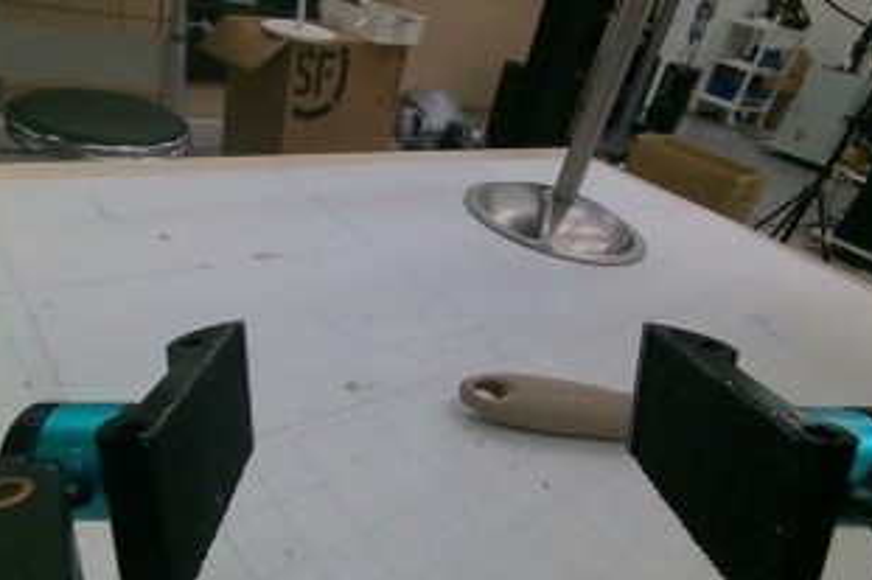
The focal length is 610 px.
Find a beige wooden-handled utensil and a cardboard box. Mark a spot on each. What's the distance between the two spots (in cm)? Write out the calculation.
Beige wooden-handled utensil: pixel (534, 402), depth ≈ 25.8 cm
Cardboard box: pixel (696, 175), depth ≈ 201.0 cm
Gap in the image plane ≈ 112.5 cm
Depth gap = 201.0 − 25.8 = 175.2 cm
Distance = √(gap in the image plane² + depth gap²) = √(112.5² + 175.2²) = 208.2 cm
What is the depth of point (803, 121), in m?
3.913
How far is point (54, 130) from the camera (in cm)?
103.1
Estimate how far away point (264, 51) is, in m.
1.641
